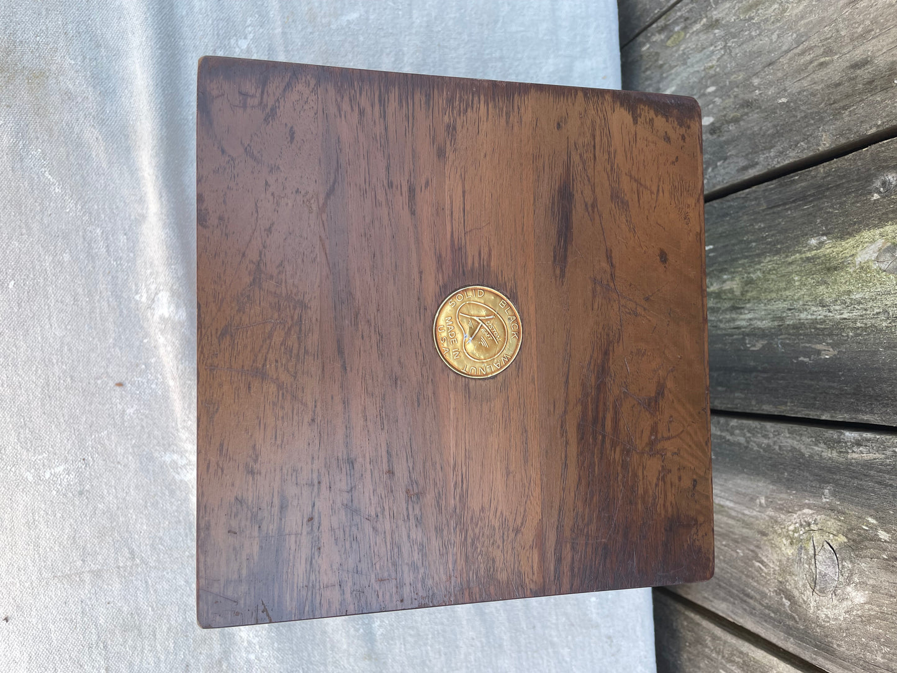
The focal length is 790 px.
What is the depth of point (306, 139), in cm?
26.5
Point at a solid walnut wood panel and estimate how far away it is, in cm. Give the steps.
Location: (376, 380)
Endpoints: (421, 76), (461, 600)
Apparent span = √((461 - 421)² + (600 - 76)²) = 526 px
Actual span ≈ 18.1 cm
Distance from the camera = focal length · actual span / apparent span = 790 · 18.1 / 526 = 27.2 cm
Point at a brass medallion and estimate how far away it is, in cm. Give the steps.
Location: (477, 331)
Endpoints: (469, 286), (485, 378)
Apparent span = √((485 - 469)² + (378 - 286)²) = 93 px
Actual span ≈ 3.2 cm
Distance from the camera = focal length · actual span / apparent span = 790 · 3.2 / 93 = 27.2 cm
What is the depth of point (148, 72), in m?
0.350
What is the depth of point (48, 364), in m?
0.344
